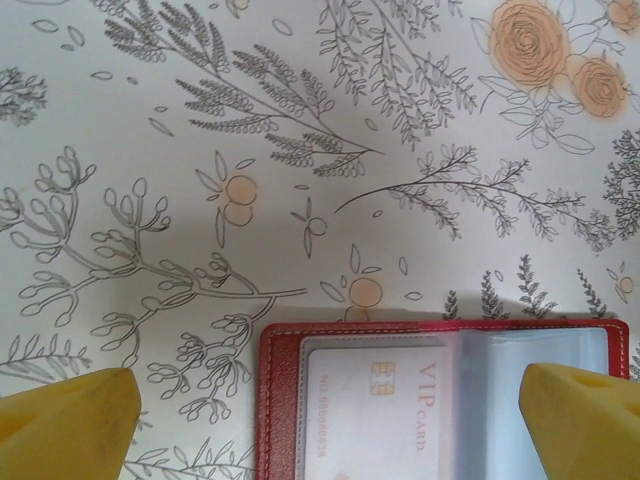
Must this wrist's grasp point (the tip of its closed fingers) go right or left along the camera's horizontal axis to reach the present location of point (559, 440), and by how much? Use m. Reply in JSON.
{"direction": "right", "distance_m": 0.048}

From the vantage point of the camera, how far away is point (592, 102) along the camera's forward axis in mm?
174

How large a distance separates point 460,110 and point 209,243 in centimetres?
11.1

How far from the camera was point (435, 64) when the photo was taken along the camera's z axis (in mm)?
155

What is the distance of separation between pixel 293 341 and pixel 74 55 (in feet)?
0.387

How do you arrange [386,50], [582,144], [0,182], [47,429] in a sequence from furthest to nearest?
[582,144] → [386,50] → [0,182] → [47,429]

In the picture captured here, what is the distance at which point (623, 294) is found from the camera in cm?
17.5

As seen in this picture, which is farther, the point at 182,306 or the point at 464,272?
the point at 464,272

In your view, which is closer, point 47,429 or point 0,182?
point 47,429

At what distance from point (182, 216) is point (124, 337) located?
43 millimetres

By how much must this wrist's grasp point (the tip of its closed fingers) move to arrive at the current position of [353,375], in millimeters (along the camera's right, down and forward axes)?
(9, 15, 48)

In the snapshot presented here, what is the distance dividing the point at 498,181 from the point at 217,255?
0.380ft

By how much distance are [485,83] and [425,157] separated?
43 millimetres

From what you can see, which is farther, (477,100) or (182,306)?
(477,100)

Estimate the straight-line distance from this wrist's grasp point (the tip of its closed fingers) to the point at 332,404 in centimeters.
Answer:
5.2

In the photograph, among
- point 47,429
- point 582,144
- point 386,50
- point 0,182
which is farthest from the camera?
point 582,144

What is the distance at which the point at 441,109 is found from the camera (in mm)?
155

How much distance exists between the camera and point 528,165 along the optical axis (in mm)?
164

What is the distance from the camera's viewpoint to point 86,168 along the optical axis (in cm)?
12.3

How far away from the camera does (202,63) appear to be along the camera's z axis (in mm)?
133

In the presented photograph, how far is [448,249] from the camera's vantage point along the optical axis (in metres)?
0.154

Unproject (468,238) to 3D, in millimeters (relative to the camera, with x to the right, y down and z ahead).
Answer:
(58, -1, 156)

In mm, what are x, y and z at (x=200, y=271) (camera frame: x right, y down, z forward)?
(-41, 10, 131)

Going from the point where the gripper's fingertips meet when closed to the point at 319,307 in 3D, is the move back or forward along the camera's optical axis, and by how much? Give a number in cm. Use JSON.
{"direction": "forward", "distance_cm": 4.7}

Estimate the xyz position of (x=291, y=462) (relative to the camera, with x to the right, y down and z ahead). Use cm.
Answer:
(-1.1, 7.8, 13.5)

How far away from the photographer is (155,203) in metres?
0.128

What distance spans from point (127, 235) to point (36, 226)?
26 millimetres
